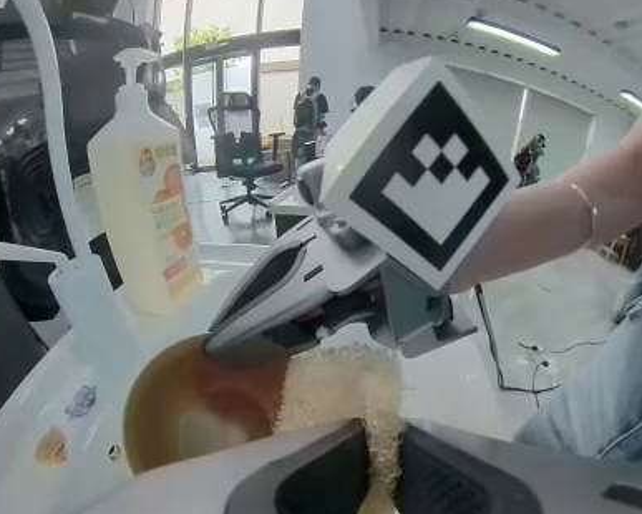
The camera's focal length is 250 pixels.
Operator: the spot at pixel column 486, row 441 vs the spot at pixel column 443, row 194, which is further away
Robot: spot at pixel column 443, row 194
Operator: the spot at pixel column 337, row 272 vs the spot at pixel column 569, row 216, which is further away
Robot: spot at pixel column 569, row 216
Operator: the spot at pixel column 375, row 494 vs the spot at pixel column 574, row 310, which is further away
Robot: spot at pixel column 574, row 310
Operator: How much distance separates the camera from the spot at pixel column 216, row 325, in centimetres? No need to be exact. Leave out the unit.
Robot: 16
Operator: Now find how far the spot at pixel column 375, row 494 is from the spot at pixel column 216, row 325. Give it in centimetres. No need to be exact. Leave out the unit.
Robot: 13
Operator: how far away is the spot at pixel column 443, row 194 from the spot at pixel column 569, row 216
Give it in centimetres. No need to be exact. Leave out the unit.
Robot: 15
